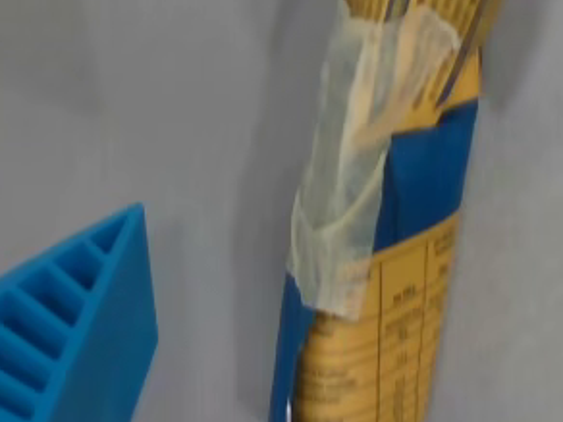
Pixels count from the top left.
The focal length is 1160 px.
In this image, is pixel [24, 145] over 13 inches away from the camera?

No.

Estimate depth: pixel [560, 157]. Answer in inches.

9.5

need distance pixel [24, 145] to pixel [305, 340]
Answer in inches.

2.9

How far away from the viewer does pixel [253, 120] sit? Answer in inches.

9.5

